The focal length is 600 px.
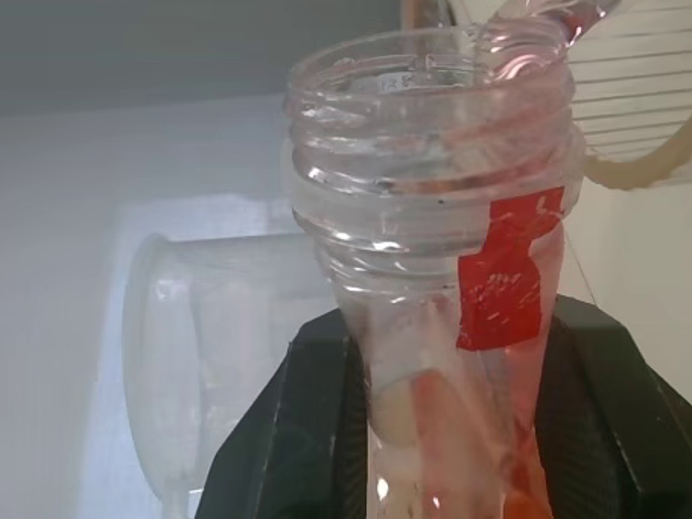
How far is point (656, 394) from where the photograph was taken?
6.3cm

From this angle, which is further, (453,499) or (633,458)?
(453,499)

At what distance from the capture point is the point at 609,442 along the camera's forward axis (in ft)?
0.194

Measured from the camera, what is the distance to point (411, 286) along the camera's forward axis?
68mm

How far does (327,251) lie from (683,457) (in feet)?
0.146

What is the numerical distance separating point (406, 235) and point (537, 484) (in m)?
0.042

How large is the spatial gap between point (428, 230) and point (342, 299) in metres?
0.017

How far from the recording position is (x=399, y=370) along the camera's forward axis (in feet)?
0.244

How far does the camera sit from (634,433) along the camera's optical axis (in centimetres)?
5.9

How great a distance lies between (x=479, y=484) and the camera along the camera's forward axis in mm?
81

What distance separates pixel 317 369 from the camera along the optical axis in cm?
7.0

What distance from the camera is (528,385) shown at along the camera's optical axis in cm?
7.4

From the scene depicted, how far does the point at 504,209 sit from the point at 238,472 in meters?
0.039

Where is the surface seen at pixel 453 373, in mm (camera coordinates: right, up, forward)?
(13, -14, 72)

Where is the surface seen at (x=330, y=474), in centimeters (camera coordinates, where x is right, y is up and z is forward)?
(-0.1, -2.1, 6.0)

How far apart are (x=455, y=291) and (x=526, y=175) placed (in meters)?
0.015

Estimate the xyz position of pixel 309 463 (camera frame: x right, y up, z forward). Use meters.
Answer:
(-0.004, -0.021, 0.061)

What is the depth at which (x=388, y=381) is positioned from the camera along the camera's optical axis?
76mm
